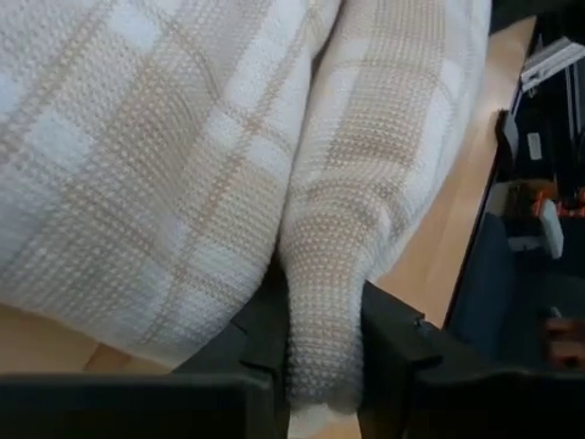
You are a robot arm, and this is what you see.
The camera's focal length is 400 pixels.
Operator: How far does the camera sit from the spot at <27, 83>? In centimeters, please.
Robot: 5.9 cm
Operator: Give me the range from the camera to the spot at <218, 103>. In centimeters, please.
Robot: 9.0 cm
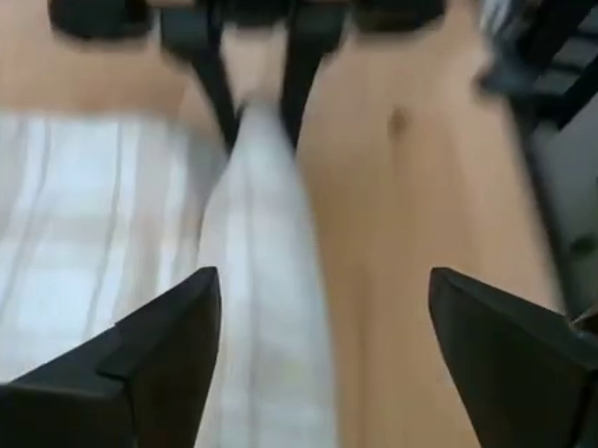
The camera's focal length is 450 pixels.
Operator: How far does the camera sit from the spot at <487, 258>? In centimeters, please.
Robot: 26.3 cm
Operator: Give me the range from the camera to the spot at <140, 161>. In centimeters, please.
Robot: 25.5 cm
